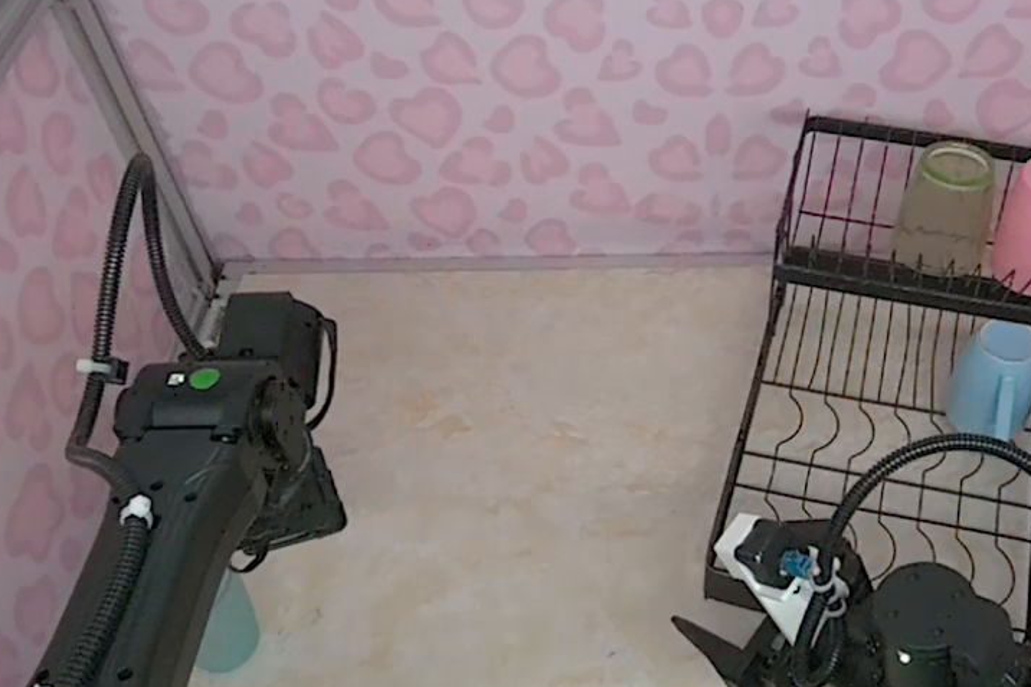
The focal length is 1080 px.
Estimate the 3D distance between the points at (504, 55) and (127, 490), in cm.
65.8
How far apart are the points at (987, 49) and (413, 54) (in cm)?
56.5
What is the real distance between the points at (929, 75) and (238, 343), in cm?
73.9
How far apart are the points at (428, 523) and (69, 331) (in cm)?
38.4
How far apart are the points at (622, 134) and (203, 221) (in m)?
0.489
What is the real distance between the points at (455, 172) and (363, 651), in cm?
51.3
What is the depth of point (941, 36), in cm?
105.9
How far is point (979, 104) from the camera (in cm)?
111.3
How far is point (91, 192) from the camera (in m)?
1.052
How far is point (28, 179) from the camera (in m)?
0.953
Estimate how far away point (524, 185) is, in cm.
118.2
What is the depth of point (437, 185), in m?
1.179
